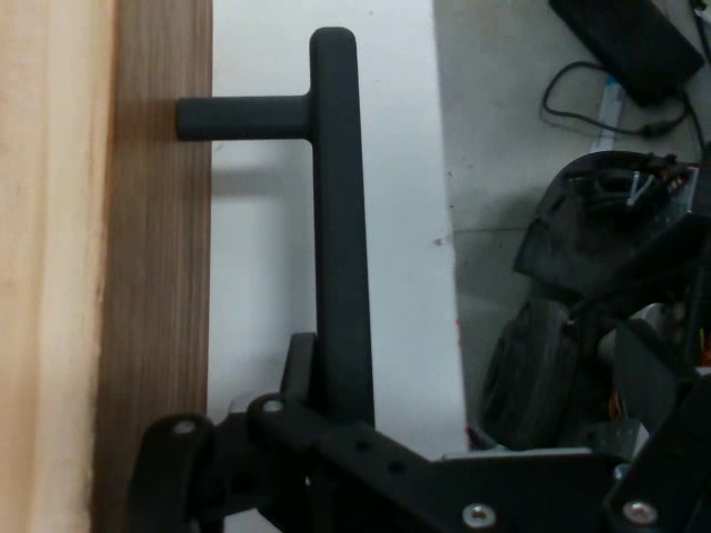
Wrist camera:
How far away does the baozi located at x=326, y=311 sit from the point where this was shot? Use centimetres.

Not in view.

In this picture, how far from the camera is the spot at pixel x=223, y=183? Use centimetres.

26.7 centimetres.

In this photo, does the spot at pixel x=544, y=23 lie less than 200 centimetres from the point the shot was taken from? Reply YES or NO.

YES.

